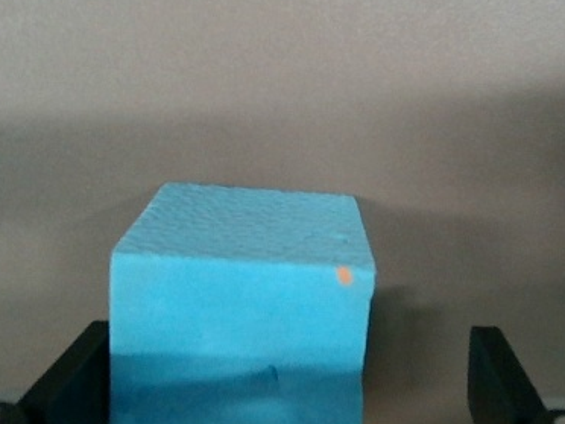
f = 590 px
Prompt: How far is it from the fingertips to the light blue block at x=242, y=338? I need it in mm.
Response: I estimate 41 mm.

